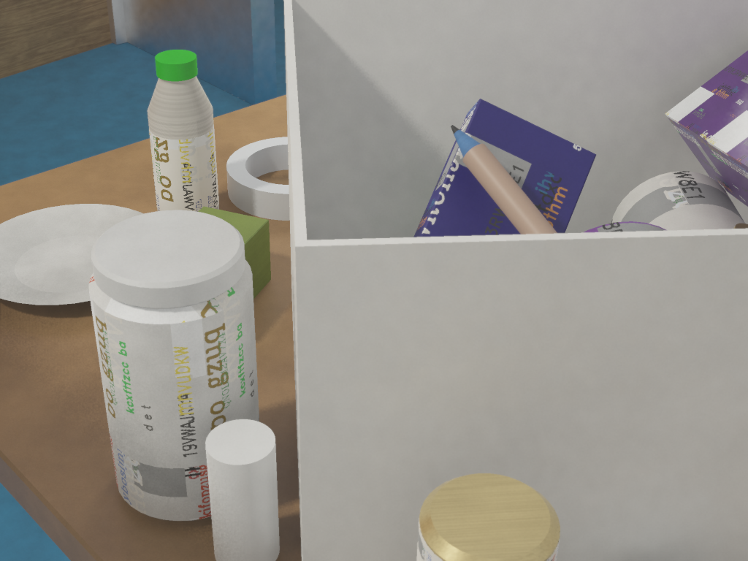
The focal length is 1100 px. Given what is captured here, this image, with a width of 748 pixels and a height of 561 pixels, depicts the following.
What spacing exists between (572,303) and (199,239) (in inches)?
7.91

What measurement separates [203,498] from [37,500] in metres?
0.10

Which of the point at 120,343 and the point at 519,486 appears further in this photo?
the point at 120,343

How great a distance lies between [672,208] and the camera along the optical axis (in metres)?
0.65

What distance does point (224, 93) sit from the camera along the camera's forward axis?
3152 mm

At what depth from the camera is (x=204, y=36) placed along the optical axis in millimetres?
3133

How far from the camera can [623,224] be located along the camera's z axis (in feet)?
1.83

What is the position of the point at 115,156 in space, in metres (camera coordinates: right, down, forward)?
(-0.228, -0.109, 0.968)

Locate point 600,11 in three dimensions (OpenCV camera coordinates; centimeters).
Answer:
(14.0, -16.6, 67.7)

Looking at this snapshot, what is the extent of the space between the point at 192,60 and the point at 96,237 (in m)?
0.16

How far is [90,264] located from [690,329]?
1.625 feet

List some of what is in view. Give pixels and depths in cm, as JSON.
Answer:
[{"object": "cylinder", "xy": [243, 491], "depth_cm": 53.0}, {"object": "jar", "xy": [172, 352], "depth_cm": 52.5}]

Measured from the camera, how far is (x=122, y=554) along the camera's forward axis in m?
0.57

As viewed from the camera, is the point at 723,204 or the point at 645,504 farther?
the point at 723,204

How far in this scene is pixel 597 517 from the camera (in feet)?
1.62

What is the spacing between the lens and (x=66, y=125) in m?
2.95

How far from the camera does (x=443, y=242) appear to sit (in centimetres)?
41.2

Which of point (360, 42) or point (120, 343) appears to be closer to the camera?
point (120, 343)
